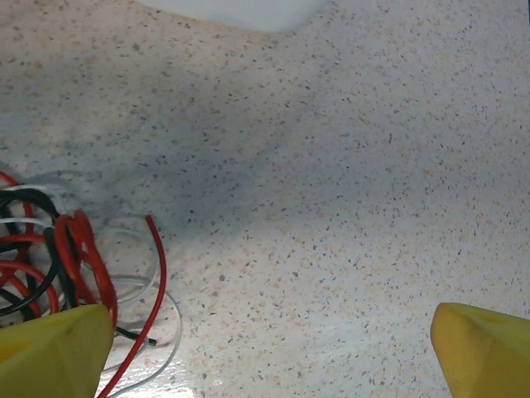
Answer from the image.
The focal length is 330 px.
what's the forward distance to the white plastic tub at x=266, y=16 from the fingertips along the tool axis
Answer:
14.4 centimeters
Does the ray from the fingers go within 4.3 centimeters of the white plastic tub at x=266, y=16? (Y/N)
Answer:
N
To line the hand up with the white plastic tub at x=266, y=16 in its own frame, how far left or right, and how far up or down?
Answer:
left: 0.2 centimeters, up: 8.6 centimeters
